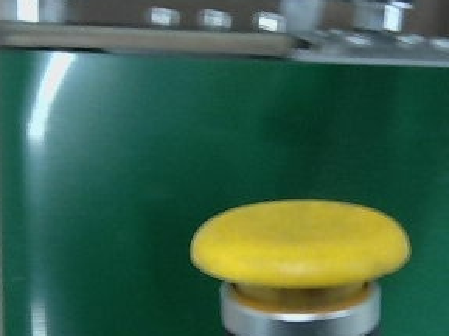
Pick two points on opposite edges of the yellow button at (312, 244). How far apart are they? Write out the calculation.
Actual size ≈ 4.3 cm
Edges: (191, 244), (409, 244)
Apparent size = 409 − 191 = 218 px
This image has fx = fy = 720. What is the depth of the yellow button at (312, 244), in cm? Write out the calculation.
Distance from the camera = focal length × actual size ÷ apparent size = 720 × 4.3 ÷ 218 = 14.2 cm
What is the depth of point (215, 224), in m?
0.145
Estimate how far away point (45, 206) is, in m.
0.187
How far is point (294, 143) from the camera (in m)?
0.187
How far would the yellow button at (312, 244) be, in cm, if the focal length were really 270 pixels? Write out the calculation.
Distance from the camera = focal length × actual size ÷ apparent size = 270 × 4.3 ÷ 218 = 5.3 cm
